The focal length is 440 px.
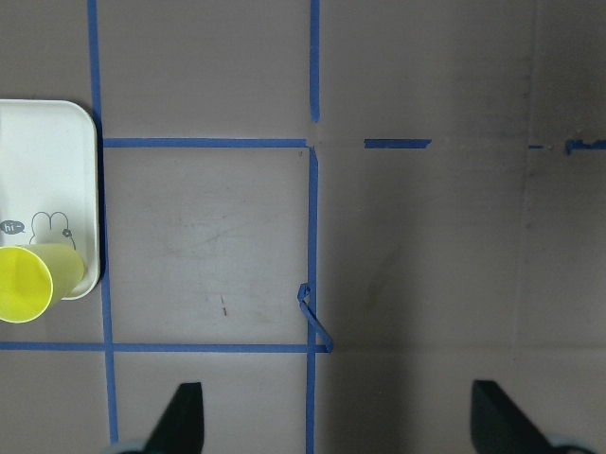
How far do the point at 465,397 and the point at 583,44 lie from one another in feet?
1.379

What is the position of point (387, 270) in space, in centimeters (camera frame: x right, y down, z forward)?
(9.3, 5.1, 50.4)

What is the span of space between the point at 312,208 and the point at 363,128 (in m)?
0.105

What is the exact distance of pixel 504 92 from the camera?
478mm

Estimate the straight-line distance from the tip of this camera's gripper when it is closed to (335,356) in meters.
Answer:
0.370

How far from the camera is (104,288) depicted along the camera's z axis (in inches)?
19.98

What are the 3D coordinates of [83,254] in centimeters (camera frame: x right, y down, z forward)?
(-25.4, 3.2, 49.8)

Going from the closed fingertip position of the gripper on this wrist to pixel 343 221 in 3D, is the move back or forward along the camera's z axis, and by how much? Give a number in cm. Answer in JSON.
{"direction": "forward", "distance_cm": 33.6}

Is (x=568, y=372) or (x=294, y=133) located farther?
(x=568, y=372)

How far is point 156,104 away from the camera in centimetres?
48.0

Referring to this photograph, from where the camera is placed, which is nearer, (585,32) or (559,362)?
(585,32)

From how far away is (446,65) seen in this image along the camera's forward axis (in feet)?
1.555

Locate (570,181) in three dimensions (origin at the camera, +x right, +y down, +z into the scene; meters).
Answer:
(0.296, -0.051, 0.490)

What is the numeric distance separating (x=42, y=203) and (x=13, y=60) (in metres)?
0.159

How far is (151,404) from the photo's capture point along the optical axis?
0.527 metres

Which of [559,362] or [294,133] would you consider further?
[559,362]

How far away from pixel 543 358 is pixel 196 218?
1.442 ft

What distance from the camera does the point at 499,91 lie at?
477mm

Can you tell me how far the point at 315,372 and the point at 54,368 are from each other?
1.023ft

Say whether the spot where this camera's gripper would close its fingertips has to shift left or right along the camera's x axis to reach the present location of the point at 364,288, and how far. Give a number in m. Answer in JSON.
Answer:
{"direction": "right", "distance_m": 0.054}

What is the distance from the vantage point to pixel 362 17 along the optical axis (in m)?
0.468

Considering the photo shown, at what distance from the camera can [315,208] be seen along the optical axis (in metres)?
0.495

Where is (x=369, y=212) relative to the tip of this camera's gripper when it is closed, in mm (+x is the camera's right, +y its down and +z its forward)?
(59, -75, 335)

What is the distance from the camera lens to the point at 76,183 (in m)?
0.489

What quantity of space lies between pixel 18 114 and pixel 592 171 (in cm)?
64.0
